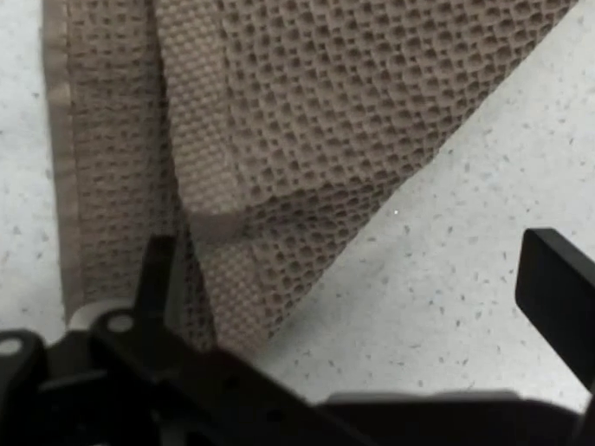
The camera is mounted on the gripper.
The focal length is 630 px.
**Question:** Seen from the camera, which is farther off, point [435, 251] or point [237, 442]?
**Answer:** point [435, 251]

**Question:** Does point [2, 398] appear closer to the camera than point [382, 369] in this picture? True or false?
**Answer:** true

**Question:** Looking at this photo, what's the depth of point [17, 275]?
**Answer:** approximately 19.5 centimeters

